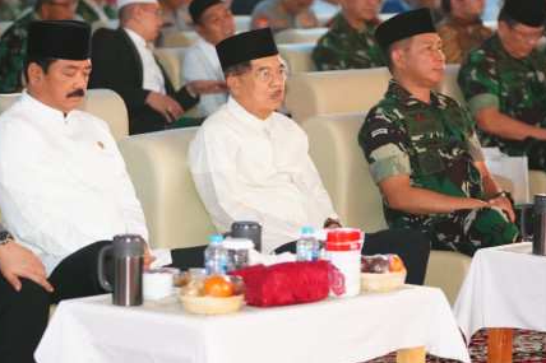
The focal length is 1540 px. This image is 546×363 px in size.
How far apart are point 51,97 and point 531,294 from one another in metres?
1.64

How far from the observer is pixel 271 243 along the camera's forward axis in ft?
16.9

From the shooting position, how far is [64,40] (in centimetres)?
481

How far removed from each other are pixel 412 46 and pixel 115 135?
45.1 inches

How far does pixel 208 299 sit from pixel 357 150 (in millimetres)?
2109

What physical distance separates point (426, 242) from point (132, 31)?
2801 mm

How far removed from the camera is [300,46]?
8898 mm

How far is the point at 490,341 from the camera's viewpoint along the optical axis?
17.0 ft

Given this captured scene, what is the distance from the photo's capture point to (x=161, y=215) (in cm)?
519

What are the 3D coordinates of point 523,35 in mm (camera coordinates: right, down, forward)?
(1149, -673, 7185)

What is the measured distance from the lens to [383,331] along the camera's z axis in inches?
163

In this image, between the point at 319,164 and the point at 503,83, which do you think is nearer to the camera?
the point at 319,164

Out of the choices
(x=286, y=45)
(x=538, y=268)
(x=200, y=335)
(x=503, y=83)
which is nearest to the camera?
(x=200, y=335)

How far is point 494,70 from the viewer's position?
721 cm

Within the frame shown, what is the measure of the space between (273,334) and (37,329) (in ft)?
2.87

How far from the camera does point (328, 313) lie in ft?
13.0

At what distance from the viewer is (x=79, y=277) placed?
4.64 meters

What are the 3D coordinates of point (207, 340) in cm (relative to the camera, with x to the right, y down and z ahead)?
(-16, 38, 365)

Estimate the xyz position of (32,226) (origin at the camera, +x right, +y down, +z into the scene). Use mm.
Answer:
(-739, 137, 4714)

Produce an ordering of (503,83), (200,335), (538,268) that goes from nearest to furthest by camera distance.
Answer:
(200,335) → (538,268) → (503,83)

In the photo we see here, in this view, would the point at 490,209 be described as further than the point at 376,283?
Yes

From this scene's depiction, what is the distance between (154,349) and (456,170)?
7.12 feet

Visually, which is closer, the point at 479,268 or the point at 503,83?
the point at 479,268
